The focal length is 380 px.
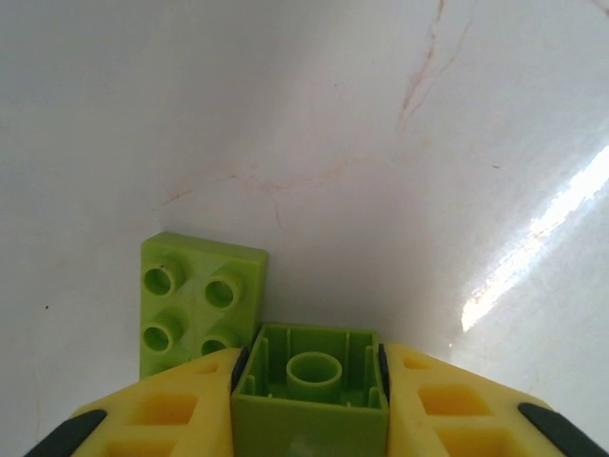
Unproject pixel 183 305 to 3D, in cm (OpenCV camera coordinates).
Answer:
(-3.1, 2.0, 9.5)

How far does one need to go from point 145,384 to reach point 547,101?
0.334 feet

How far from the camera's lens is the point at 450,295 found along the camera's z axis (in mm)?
94

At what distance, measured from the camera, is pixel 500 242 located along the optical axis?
0.089 m

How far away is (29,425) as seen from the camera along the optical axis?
129 mm

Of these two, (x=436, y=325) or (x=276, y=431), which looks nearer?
(x=276, y=431)

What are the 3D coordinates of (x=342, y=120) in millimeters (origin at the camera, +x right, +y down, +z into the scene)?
(9, -25, 88)

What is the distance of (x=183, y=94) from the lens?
3.63 inches

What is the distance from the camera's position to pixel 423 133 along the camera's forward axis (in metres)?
0.086

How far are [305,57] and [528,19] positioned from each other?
0.047 metres

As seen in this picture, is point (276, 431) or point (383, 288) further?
point (383, 288)

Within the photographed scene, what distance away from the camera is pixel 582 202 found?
8.4 centimetres

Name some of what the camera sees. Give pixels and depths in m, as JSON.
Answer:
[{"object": "lime brick", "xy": [309, 394], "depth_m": 0.080}]

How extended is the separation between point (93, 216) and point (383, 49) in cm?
8.8

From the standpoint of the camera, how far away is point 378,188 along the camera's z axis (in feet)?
0.297

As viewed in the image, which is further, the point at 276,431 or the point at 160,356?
the point at 160,356

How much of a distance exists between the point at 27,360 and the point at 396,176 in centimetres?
13.0

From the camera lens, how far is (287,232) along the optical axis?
0.097 m
